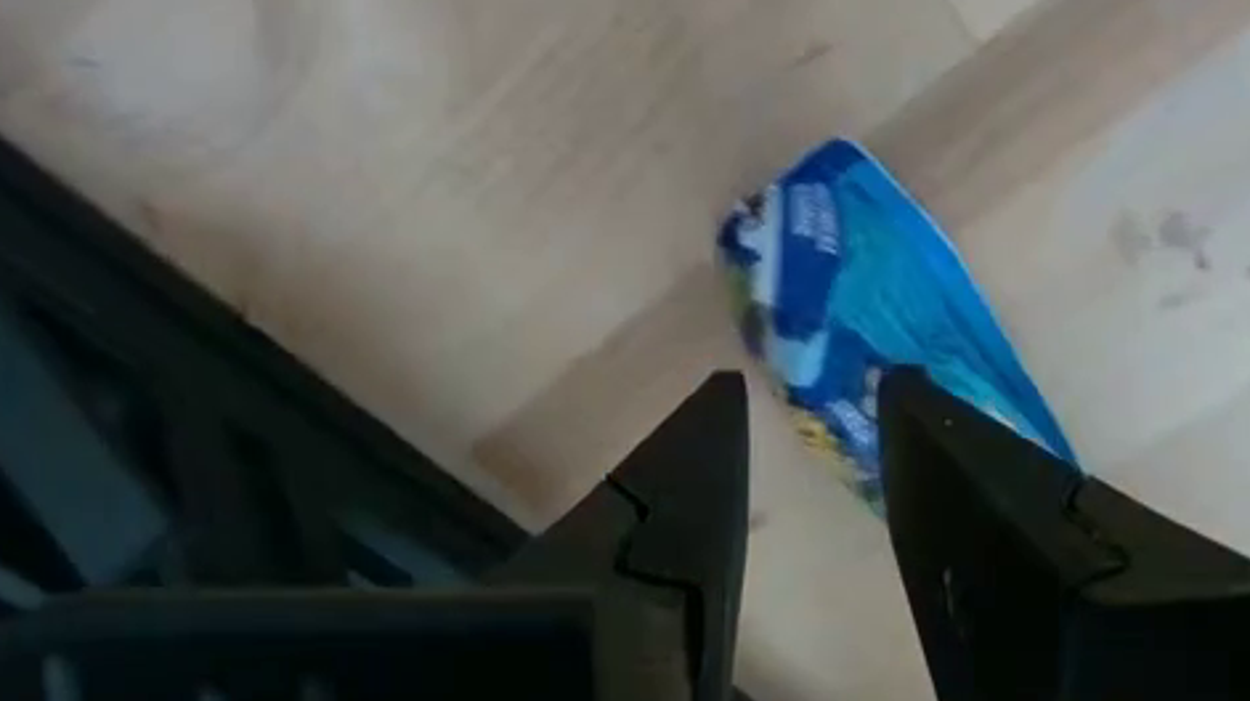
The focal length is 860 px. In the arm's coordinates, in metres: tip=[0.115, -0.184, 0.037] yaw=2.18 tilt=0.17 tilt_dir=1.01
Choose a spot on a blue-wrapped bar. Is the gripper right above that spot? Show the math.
Blue-wrapped bar: pixel (893, 327)
Going straight down, the gripper lands at: (769, 233)
Gap right in the picture: about 0.022 m
Gap up in the picture: about -0.016 m
Picture right, in the arm's axes = (cos(yaw), sin(yaw)) = (cos(2.18), sin(2.18)) = (-0.572, 0.820)
Picture up, in the arm's axes = (-sin(yaw), cos(yaw)) = (-0.820, -0.572)
Move = gap right * picture right + gap up * picture up = 0.022 * (-0.572, 0.820) + (-0.016) * (-0.820, -0.572) = (0.001, 0.027) m
Goal = tip + move = (0.115, -0.184) + (0.001, 0.027) = (0.116, -0.157) m
Length of the move = sqrt(0.001^2 + 0.027^2) = 0.027 m
Lined up (within 0.02 m)? 0.027 >= 0.02, so no
